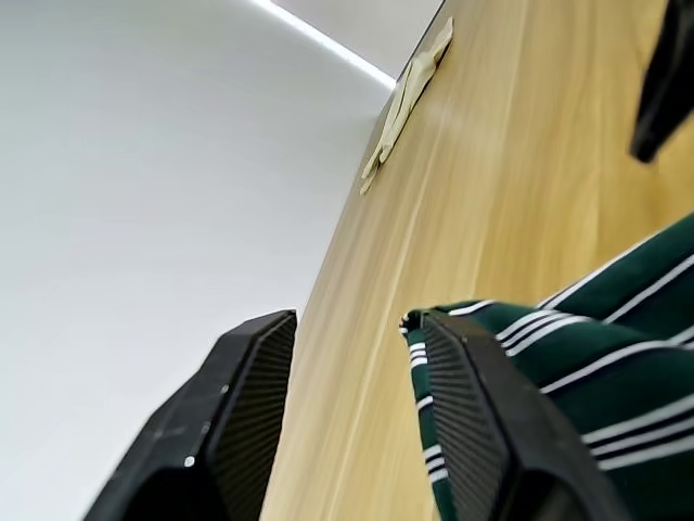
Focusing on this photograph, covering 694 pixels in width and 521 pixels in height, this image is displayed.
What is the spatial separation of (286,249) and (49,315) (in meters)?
0.380

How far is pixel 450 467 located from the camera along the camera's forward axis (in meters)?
0.075

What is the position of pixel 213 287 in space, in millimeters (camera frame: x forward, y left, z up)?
(588, 248, -11)

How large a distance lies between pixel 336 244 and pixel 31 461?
0.569m

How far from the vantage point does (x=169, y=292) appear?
55.6 cm

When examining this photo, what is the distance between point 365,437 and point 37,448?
1.549 ft

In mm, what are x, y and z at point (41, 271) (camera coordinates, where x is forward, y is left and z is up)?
(489, 463, 13)

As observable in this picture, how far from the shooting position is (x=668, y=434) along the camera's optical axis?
82mm

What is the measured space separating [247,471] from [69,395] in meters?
0.561

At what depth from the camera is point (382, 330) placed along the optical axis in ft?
1.022

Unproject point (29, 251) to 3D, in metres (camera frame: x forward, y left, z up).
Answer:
(0.491, 0.484, 0.044)

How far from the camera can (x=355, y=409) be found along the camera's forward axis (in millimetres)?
300

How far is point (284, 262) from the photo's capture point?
2.157ft

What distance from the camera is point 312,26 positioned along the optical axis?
0.867 meters

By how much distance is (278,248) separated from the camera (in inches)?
25.97

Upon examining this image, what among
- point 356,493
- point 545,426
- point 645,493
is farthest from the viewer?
point 356,493

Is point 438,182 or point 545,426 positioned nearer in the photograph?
point 545,426

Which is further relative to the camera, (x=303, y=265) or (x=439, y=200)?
(x=303, y=265)

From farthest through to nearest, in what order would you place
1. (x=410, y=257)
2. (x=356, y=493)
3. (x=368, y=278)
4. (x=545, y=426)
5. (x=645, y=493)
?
(x=368, y=278), (x=410, y=257), (x=356, y=493), (x=645, y=493), (x=545, y=426)

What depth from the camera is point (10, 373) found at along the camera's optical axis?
1.437 feet

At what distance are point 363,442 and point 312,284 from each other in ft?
1.434

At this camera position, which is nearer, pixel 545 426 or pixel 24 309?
pixel 545 426

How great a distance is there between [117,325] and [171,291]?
90 millimetres
